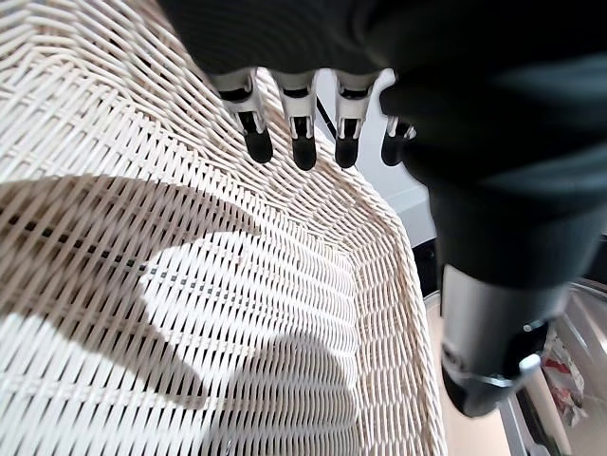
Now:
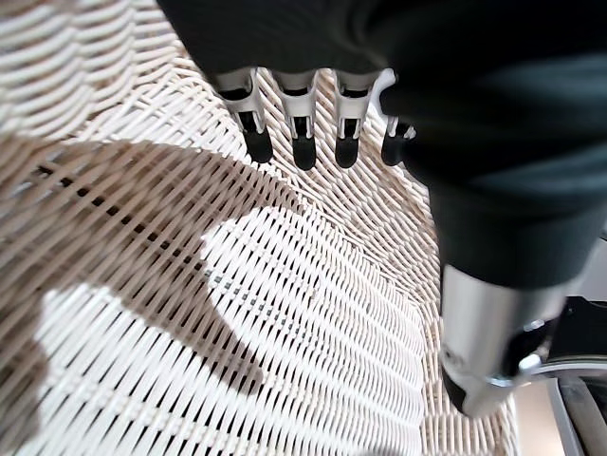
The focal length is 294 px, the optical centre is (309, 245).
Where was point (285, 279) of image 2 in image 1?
[207, 252]
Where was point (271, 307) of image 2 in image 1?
[195, 280]
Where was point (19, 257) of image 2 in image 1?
out of view
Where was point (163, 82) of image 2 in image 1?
[31, 69]
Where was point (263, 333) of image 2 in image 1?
[190, 304]
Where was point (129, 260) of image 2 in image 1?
[30, 260]
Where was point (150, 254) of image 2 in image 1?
[51, 250]
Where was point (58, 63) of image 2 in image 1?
out of view
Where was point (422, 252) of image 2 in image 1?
[341, 206]
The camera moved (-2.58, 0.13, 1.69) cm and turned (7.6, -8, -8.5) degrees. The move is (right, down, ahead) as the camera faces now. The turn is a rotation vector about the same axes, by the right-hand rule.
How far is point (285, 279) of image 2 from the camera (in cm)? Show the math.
Same point in image 1: (207, 252)
Lens distortion: small
Without the rotation = (207, 252) rotated by (-7.6, 8, 8.5) degrees = (248, 278)
Disparity in x = 248 - 285 = -37 px
Pixels from centre = 248 - 309 = -61 px
Depth = (focal length * move right - pixels from centre * move ahead) / disparity = (294 * (-2.58) - (-61) * 1.69) / (-37) = (-758.52 - (-103.09)) / (-37) = -655.43 / (-37) = 17.7 cm
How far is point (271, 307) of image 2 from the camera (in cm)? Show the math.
Same point in image 1: (195, 280)
Lens distortion: small
Without the rotation = (195, 280) rotated by (-7.6, 8, 8.5) degrees = (232, 304)
Disparity in x = 232 - 271 = -39 px
Pixels from centre = 232 - 309 = -77 px
Depth = (focal length * move right - pixels from centre * move ahead) / disparity = (294 * (-2.58) - (-77) * 1.69) / (-39) = (-758.52 - (-130.13)) / (-39) = -628.39 / (-39) = 16.1 cm
